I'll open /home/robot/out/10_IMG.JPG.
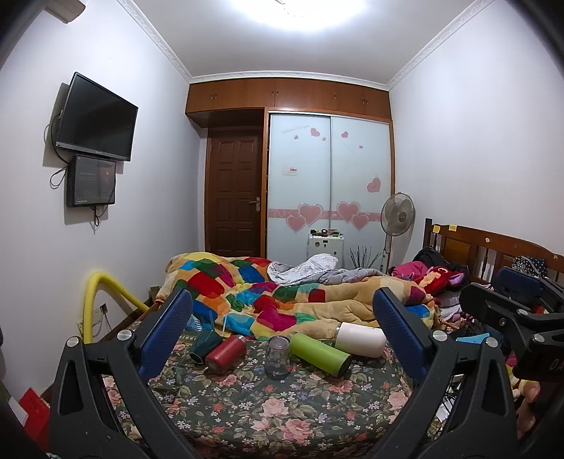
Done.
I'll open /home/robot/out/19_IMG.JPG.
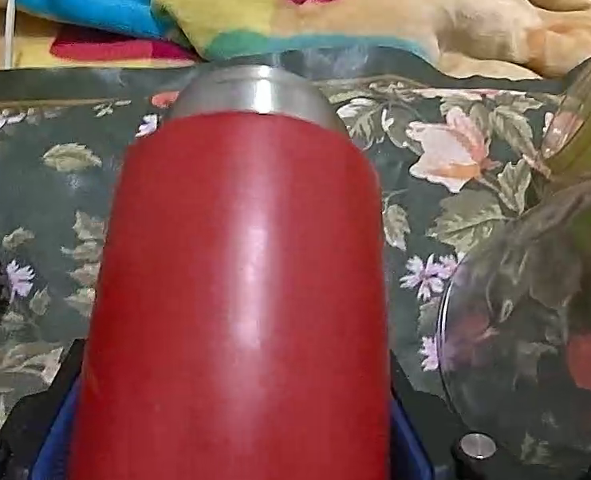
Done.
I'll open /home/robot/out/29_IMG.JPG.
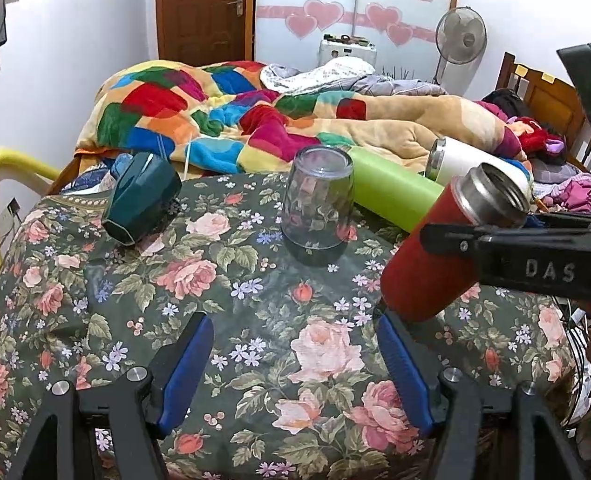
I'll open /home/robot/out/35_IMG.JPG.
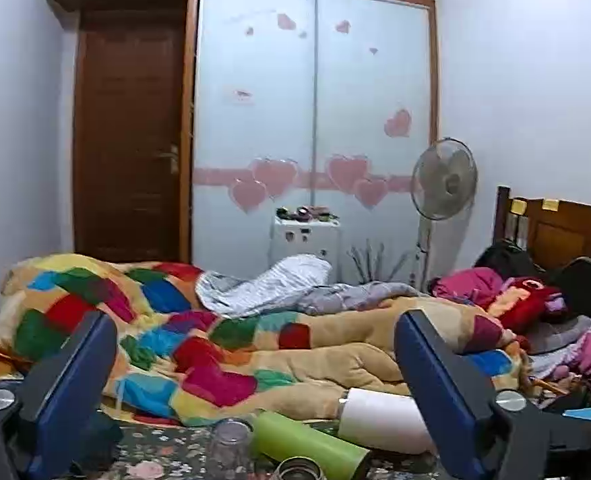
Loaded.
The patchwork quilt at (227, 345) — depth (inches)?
I'd estimate 40 inches.
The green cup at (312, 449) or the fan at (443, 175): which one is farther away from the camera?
The fan.
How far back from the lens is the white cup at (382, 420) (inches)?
The depth is 21 inches.
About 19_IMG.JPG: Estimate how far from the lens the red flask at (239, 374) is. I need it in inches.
Approximately 3 inches.
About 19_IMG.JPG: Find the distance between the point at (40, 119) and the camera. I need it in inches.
6 inches or so.
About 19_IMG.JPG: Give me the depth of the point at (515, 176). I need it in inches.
Somewhere near 7 inches.
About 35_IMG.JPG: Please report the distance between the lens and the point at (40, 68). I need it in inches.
It's roughly 85 inches from the lens.
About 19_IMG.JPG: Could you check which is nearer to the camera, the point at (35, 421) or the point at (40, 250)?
The point at (35, 421) sits closer.
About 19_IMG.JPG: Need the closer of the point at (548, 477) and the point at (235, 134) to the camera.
Looks like the point at (548, 477).
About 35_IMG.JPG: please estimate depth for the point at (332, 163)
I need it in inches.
It's roughly 96 inches from the lens.
